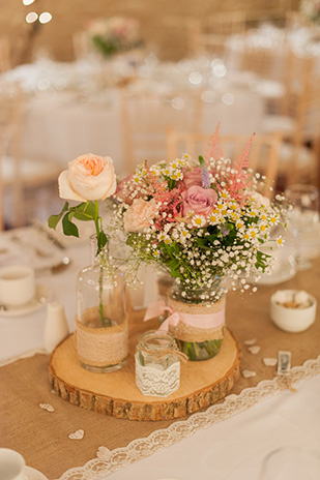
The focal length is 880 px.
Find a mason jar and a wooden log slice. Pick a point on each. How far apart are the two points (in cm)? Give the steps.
Mason jar: pixel (157, 363), depth: about 129.1 cm
Wooden log slice: pixel (125, 388), depth: about 131.7 cm
Offset in the image plane: about 6.3 cm
Depth offset = 131.7 - 129.1 = 2.6 cm
Straight-line distance = sqrt(offset in the image plane^2 + depth offset^2) = sqrt(6.3^2 + 2.6^2) = 6.8 cm
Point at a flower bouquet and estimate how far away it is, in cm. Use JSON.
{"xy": [199, 237], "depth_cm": 128.8}
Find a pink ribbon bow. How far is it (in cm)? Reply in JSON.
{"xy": [184, 317], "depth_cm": 134.8}
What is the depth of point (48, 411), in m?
1.308
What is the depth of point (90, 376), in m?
1.345
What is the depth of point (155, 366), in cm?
129.1
